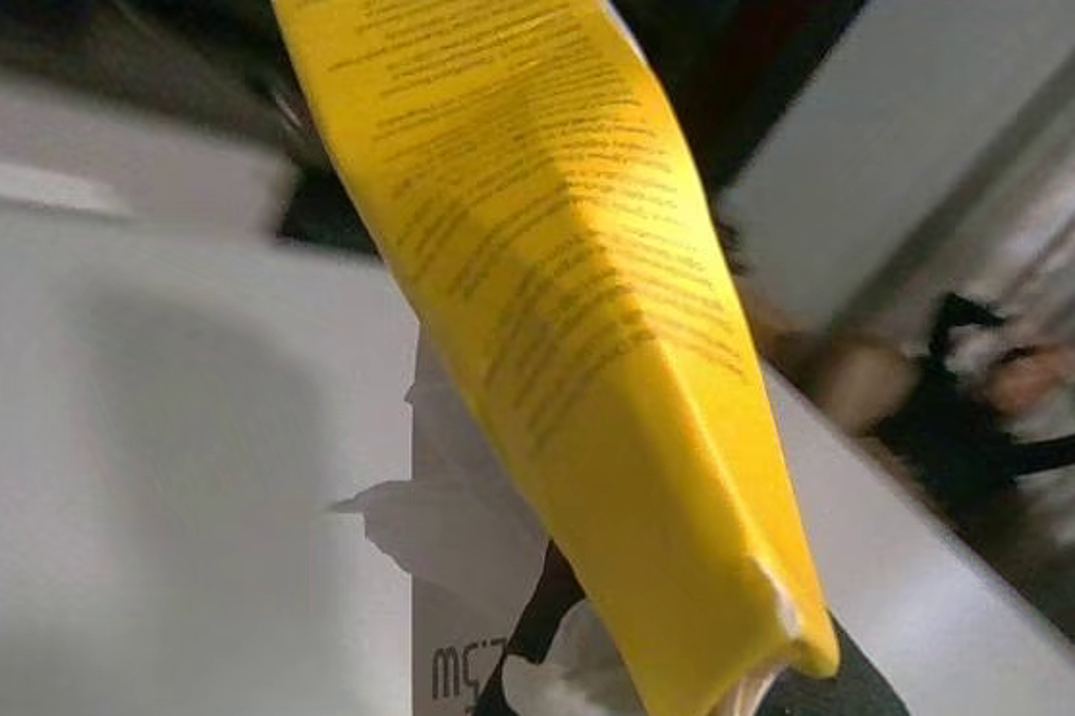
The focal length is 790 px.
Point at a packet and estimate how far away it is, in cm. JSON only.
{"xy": [549, 329], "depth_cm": 6.7}
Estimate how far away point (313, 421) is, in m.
0.378
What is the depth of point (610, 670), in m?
0.067
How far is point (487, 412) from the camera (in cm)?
7.1
